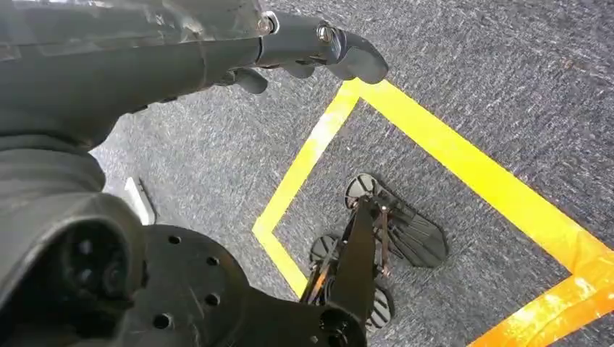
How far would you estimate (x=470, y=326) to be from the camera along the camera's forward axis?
0.537 metres

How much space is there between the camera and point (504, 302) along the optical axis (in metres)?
0.503

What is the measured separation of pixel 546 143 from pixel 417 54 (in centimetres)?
26.3

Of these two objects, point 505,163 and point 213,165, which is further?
point 213,165

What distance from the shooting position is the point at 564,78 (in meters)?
0.452

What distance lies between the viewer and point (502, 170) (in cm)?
50.1

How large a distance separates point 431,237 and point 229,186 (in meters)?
0.621

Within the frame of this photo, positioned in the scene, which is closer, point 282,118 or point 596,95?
point 596,95

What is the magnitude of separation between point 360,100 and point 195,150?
0.649 meters

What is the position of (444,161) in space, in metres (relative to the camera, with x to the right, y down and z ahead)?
(0.245, -0.023, 0.559)

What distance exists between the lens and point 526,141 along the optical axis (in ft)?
1.579

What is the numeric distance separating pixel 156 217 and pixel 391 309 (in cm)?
99.9

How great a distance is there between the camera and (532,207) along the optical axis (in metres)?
0.477

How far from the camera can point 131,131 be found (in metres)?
1.392

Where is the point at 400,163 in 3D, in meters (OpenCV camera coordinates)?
(0.182, -0.021, 0.612)

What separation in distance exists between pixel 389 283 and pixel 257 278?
43.2 cm

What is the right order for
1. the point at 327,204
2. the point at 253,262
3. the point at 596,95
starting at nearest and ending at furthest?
the point at 596,95 → the point at 327,204 → the point at 253,262

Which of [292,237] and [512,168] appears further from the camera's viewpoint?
[292,237]

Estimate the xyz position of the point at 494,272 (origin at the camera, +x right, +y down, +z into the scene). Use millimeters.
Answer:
(307, 162, 512)

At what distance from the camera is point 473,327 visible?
0.535m

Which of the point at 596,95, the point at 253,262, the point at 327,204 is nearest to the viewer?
the point at 596,95

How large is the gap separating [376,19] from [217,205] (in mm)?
709

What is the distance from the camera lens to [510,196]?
19.51 inches
